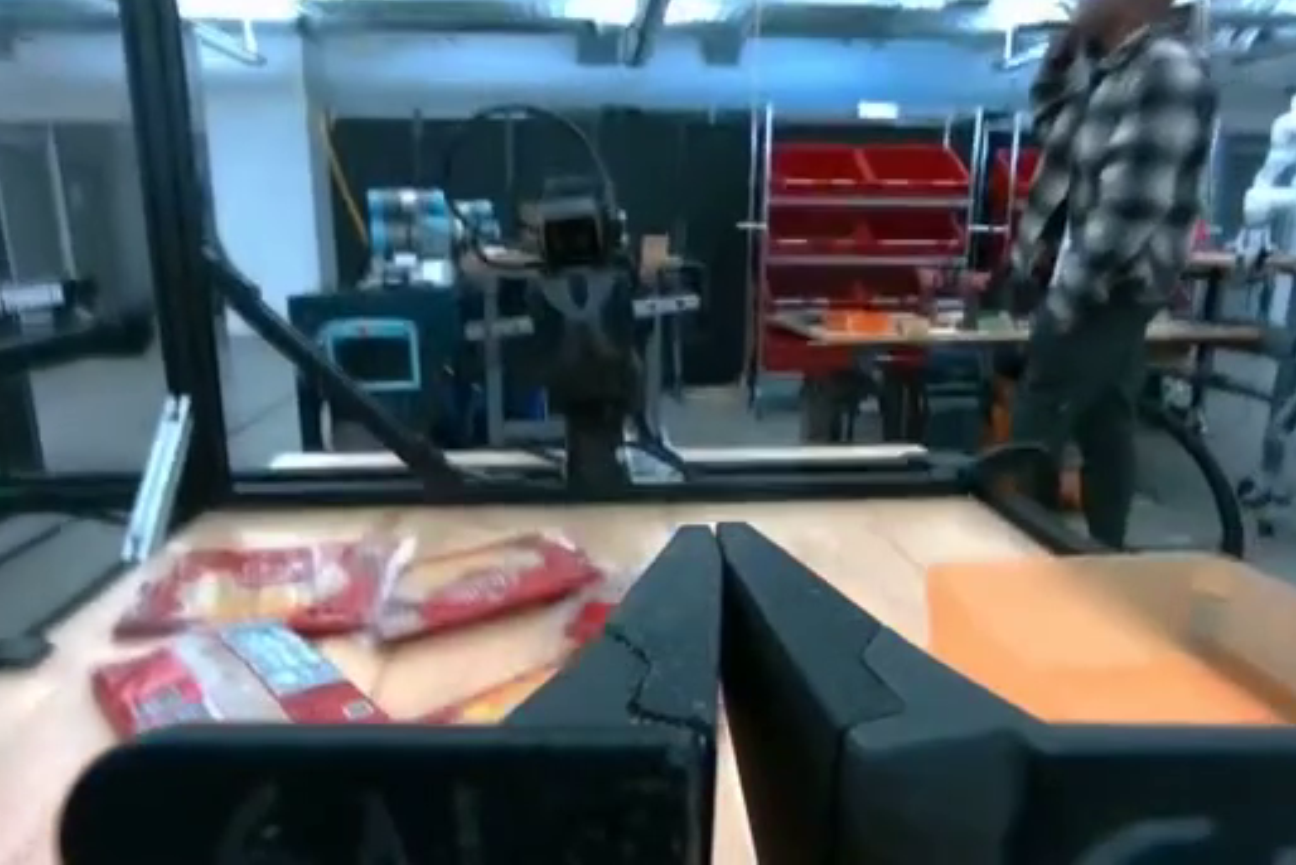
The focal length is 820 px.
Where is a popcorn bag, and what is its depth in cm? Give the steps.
Location: (313, 586)
Opposite edges: (134, 603), (388, 581)
Apparent size = √((388 − 134)² + (603 − 581)²) = 255 px
Physical size ≈ 16.6 cm
Depth = focal length × physical size ÷ apparent size = 820 × 16.6 ÷ 255 = 53.4 cm
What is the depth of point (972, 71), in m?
4.618
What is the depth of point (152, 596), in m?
0.548
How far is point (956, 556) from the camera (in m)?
0.647
